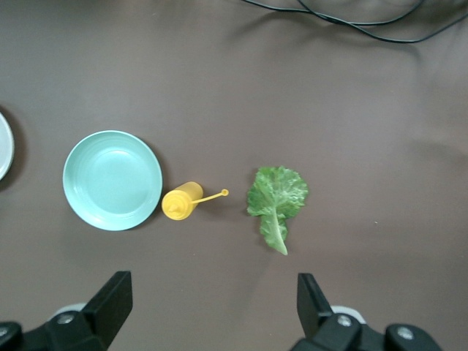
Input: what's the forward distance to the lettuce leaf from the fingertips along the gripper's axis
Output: Close to 39.6 cm.
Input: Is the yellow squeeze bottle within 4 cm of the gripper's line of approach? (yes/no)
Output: no
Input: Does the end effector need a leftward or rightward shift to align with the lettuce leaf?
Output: Hmm, right.
